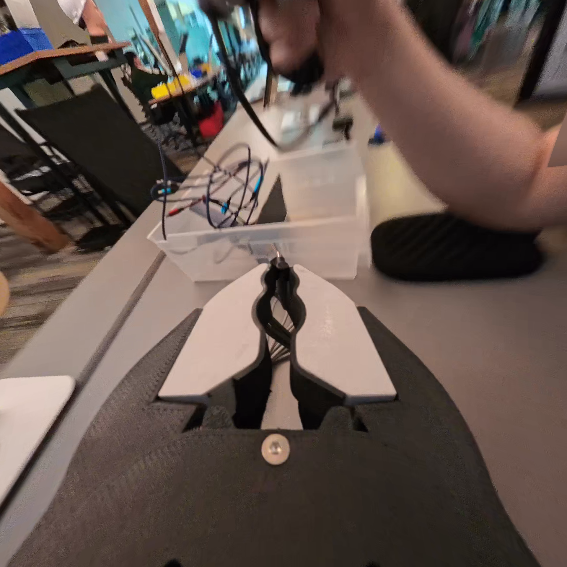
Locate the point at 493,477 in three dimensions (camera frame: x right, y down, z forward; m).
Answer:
(0.151, 0.140, 0.171)

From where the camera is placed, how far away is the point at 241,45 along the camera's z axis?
150.54 inches

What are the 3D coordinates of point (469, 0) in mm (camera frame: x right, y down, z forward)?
(2356, -3572, 3005)

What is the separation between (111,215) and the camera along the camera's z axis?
7.997 ft

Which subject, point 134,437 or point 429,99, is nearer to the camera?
point 134,437

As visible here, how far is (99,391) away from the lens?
11.63 inches

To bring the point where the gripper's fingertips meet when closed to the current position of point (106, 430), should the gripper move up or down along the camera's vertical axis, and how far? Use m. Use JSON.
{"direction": "down", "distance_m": 0.044}

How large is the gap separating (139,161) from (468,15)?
4.648 meters

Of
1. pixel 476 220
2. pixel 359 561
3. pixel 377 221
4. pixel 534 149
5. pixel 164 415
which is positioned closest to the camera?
pixel 359 561

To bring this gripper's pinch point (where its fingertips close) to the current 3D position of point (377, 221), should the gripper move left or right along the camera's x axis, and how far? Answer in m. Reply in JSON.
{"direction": "right", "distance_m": 0.158}

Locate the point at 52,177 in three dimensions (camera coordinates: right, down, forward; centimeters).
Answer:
(-165.8, -76.5, 170.9)

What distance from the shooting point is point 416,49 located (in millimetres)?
198

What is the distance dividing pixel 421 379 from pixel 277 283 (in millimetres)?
83

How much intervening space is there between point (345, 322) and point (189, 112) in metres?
4.617

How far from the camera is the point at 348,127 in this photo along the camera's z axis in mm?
802

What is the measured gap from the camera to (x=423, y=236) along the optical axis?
0.322 m

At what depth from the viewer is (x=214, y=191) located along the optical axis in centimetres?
42.3

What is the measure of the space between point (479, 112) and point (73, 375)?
0.555 meters

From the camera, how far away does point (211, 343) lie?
79mm

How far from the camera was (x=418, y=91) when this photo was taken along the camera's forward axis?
21.1cm

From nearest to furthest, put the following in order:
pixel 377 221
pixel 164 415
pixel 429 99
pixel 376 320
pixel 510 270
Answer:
pixel 164 415
pixel 376 320
pixel 429 99
pixel 510 270
pixel 377 221

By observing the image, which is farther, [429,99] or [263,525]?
[429,99]

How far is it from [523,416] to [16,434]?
1.678ft

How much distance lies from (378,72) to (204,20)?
6915mm

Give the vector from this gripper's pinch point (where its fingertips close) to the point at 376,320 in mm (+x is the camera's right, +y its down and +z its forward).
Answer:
(35, 23, -55)

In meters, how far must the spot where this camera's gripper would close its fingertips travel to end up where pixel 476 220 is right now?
0.296

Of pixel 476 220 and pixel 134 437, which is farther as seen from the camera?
pixel 476 220
